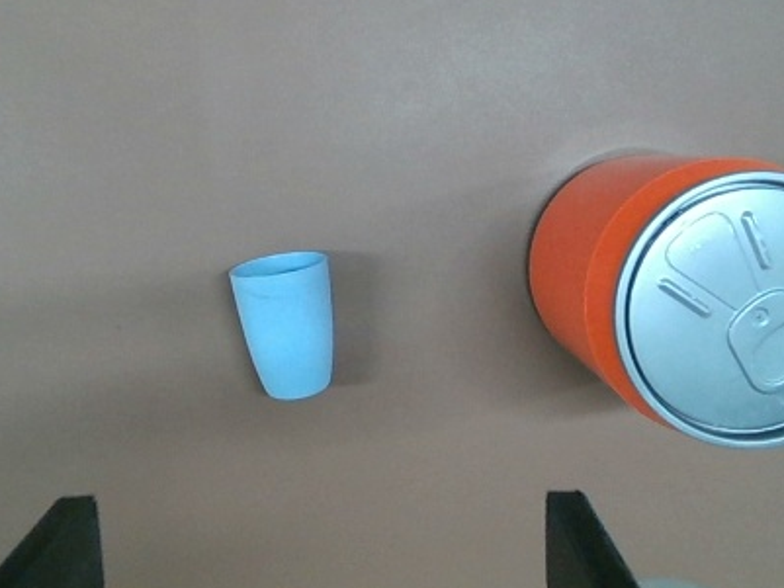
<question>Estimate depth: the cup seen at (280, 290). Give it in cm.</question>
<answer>57.8 cm</answer>
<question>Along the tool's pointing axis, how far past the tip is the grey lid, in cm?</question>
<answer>27.7 cm</answer>
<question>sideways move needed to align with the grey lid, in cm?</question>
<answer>Right 23.6 cm</answer>
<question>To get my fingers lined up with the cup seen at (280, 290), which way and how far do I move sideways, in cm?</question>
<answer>Left 5.7 cm</answer>
